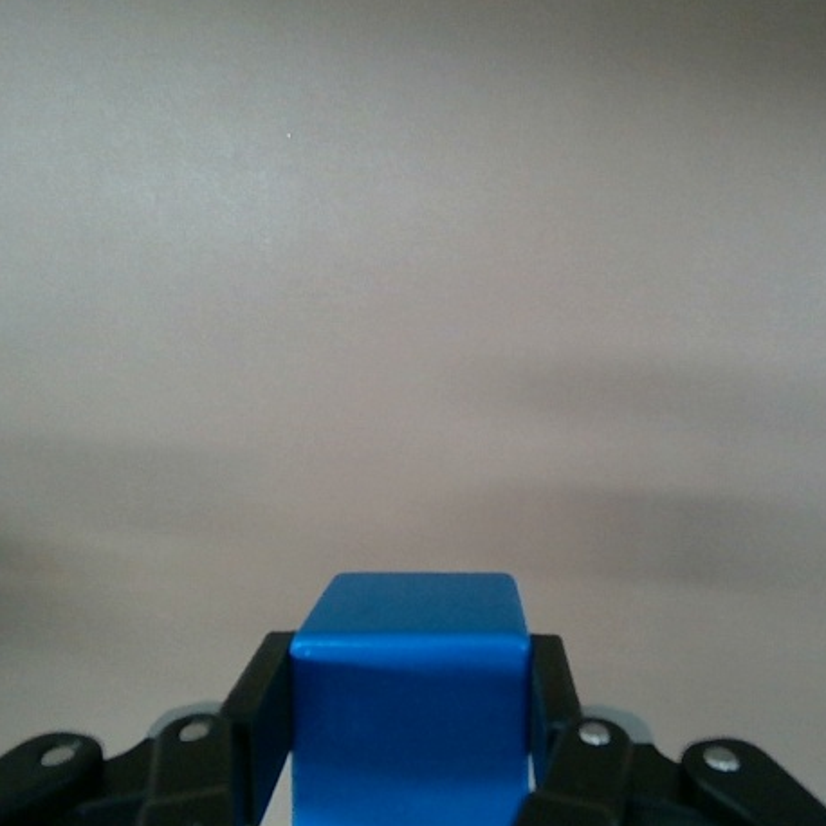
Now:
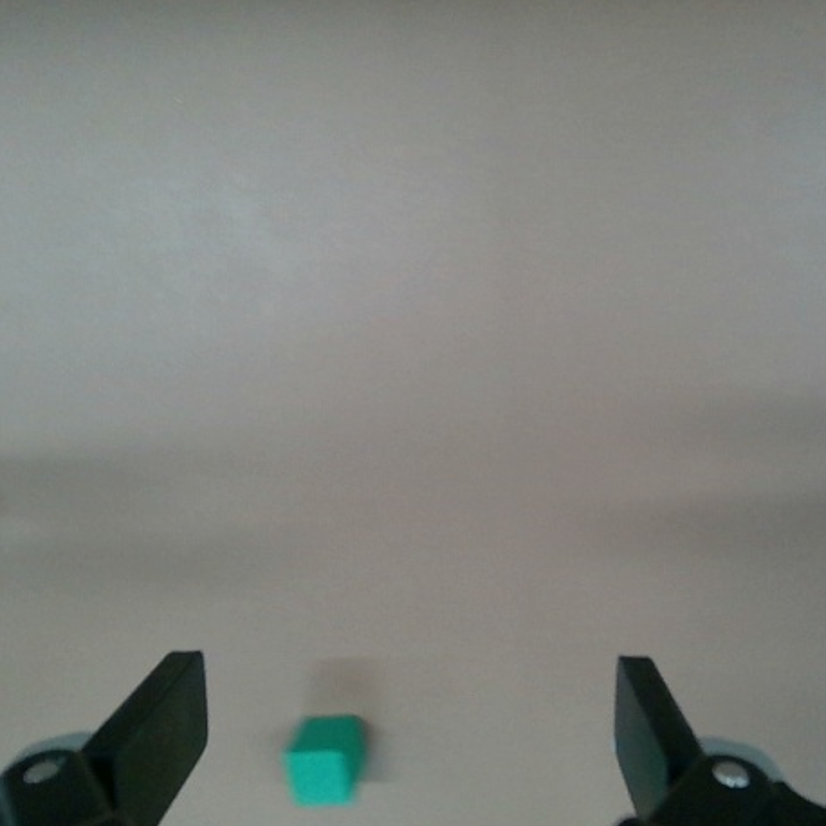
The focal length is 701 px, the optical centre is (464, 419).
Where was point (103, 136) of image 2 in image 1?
[179, 156]
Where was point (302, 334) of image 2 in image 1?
[399, 459]
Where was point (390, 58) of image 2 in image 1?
[589, 143]
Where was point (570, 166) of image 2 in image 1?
[779, 323]
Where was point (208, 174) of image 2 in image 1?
[315, 236]
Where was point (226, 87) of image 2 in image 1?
[363, 130]
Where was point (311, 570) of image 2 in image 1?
hidden
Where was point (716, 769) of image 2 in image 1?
on the gripper
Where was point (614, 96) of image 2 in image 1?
out of view
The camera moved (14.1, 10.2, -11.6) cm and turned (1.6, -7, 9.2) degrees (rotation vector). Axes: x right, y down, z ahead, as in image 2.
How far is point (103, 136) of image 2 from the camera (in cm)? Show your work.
In image 1: (179, 156)
Lens distortion: small
Without the rotation = (179, 156) rotated by (-1.6, 7, -9.2) degrees = (242, 228)
Parallax in x = 242 − 103 = 139 px
Pixels from centre = 242 − 464 = -222 px
Depth = (focal length × move right − pixels from centre × move ahead) / parallax = (701 × 14.1 − (-222) × (-11.6)) / 139 = (9884.1 − 2575.2) / 139 = 7308.9 / 139 = 52.6 cm
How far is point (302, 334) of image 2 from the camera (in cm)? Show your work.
In image 1: (399, 459)
Lens distortion: small
Without the rotation = (399, 459) rotated by (-1.6, 7, -9.2) degrees = (493, 481)
Parallax in x = 493 − 302 = 191 px
Pixels from centre = 493 − 464 = 29 px
Depth = (focal length × move right − pixels from centre × move ahead) / parallax = (701 × 14.1 − 29 × (-11.6)) / 191 = (9884.1 − (-336.4)) / 191 = 10220.5 / 191 = 53.5 cm
